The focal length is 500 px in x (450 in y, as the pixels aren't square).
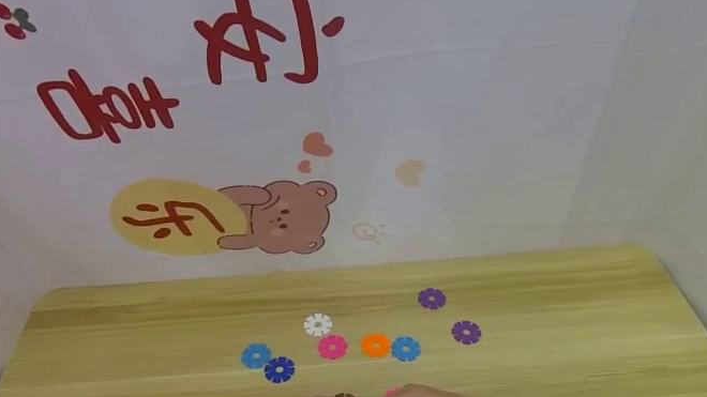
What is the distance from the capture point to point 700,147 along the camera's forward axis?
2.107 ft

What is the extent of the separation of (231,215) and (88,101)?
23.5cm

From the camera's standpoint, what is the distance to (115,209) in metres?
0.681

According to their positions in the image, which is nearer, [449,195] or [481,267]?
[449,195]

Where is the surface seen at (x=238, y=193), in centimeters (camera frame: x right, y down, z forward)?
(-15.3, -0.6, 67.2)

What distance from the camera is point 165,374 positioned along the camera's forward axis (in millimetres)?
672

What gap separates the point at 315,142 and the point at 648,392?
0.567m

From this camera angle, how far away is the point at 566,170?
0.699m

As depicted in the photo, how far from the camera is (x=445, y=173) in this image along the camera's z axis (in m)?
0.694

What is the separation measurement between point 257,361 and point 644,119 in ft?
2.032

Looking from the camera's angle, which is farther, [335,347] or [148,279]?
[148,279]

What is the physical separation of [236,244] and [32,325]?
34.3 cm

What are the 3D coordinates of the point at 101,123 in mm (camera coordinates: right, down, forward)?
(-280, -91, 568)

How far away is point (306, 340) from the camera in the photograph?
27.94 inches

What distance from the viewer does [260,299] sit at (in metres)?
0.771

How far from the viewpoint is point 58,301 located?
2.579ft

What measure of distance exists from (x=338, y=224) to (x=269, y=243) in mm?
108

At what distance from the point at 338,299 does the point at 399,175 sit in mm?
238

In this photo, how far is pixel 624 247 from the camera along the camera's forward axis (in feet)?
2.634

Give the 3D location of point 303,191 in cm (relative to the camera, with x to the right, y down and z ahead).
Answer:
(-6.9, -0.9, 68.5)
